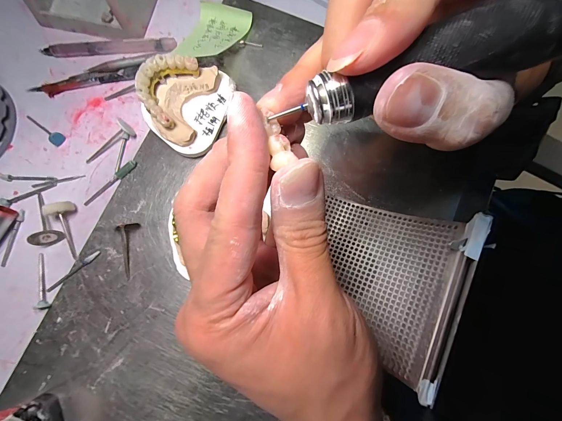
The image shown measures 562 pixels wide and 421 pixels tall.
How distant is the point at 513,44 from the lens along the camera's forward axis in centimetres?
7.8

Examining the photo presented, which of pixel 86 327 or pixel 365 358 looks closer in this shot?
pixel 365 358

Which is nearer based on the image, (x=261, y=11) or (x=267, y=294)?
(x=267, y=294)

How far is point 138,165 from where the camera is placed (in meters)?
0.223

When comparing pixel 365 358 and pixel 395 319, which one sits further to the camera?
pixel 395 319

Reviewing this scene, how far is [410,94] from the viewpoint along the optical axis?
7.3 cm

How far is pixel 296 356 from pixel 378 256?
11.6cm

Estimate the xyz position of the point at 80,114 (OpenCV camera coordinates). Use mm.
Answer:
(-179, -85, 232)

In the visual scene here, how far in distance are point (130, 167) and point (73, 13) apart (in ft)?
0.520

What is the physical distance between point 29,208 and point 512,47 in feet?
1.032

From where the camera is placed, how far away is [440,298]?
0.149m

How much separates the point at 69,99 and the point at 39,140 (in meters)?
0.045

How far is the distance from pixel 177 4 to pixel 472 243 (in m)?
0.319

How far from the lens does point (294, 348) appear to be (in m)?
0.089

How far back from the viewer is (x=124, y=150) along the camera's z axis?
225mm

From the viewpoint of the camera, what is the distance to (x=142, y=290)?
0.670 ft

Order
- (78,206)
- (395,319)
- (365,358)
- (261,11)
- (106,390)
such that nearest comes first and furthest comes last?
(365,358) < (395,319) < (106,390) < (78,206) < (261,11)

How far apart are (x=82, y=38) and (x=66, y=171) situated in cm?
13.4

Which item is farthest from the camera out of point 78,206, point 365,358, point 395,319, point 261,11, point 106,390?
point 261,11

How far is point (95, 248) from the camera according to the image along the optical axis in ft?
0.690

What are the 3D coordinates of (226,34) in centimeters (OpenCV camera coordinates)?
(-5.1, -16.4, 24.3)

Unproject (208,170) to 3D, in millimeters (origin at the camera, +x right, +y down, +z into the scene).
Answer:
(-28, -16, 100)

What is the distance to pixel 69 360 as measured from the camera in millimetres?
196
